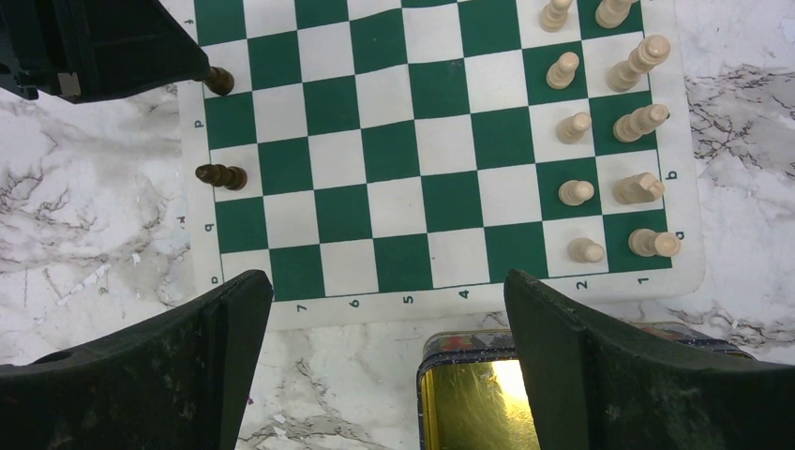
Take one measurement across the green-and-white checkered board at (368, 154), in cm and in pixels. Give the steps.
True span ~ 33.5 cm
Opposite edges: (187, 168), (689, 132)
Span in the image = sqrt((689 - 187)**2 + (168 - 132)**2) = 503 px
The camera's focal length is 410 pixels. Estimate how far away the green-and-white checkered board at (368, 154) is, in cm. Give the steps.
Depth = focal length * true span / span in the image = 410 * 33.5 / 503 = 27.3 cm
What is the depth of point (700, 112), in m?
0.25
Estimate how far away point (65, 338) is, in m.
0.31
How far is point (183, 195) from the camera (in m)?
0.29
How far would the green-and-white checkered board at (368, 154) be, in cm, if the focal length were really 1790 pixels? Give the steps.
Depth = focal length * true span / span in the image = 1790 * 33.5 / 503 = 119.2 cm
